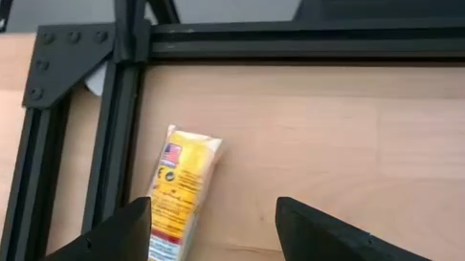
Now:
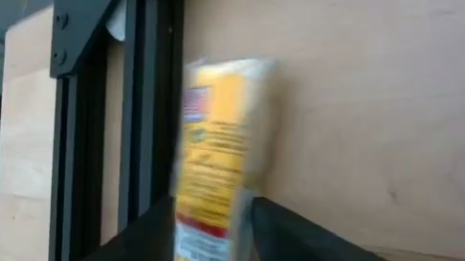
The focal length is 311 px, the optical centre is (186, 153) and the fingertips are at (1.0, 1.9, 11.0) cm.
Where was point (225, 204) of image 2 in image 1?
[182, 222]
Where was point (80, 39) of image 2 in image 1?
[60, 85]
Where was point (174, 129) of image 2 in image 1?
[131, 165]
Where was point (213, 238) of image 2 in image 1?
[169, 243]
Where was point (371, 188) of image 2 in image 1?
[251, 214]
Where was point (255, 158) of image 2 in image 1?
[202, 196]
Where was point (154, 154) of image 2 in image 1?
[118, 182]
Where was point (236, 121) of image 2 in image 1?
[196, 173]
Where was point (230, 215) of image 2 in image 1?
[183, 230]
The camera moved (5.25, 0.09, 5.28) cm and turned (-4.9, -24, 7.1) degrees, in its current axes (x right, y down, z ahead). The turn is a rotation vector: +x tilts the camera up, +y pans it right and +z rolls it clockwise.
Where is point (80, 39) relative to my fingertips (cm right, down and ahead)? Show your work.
In image 1: (60, 85)
Lens distortion: small
Without the rotation = (60, 85) rotated by (4.9, 24, -7.1) degrees = (187, 70)
Disparity in x = 187 - 80 = 107 px
Pixels from centre = 187 - 186 = 1 px
Depth = (focal length · move right - pixels from centre · move ahead) / disparity = (311 · 5.25 - 1 · 5.28) / 107 = (1632.75 - 5.28) / 107 = 1627.47 / 107 = 15.2 cm
Right of the camera = (x - centre x) · depth / focal length = (80 - 186) · 15.2 / 311 = -5.2 cm
Down from the camera = (y - centre y) · depth / focal length = (39 - 153) · 15.2 / 311 = -5.6 cm
From the fingertips = (right, down, depth) - fingertips = (-5.2, -5.6, 15.2) - (1.0, 1.9, 11.0) = (-6.2, -7.5, 4.2) cm
Would the fingertips close on that exact spot? no
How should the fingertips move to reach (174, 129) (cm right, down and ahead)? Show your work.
In image 1: (131, 165)
Lens distortion: small
Without the rotation = (131, 165) rotated by (4.9, 24, -7.1) degrees = (263, 137)
Disparity in x = 263 - 174 = 89 px
Pixels from centre = 263 - 186 = 77 px
Depth = (focal length · move right - pixels from centre · move ahead) / disparity = (311 · 5.25 - 77 · 5.28) / 89 = (1632.75 - 406.56) / 89 = 1226.19 / 89 = 13.8 cm
Right of the camera = (x - centre x) · depth / focal length = (174 - 186) · 13.8 / 311 = -0.5 cm
Down from the camera = (y - centre y) · depth / focal length = (129 - 153) · 13.8 / 311 = -1.1 cm
From the fingertips = (right, down, depth) - fingertips = (-0.5, -1.1, 13.8) - (1.0, 1.9, 11.0) = (-1.5, -3.0, 2.8) cm
Would the fingertips close on that exact spot? no
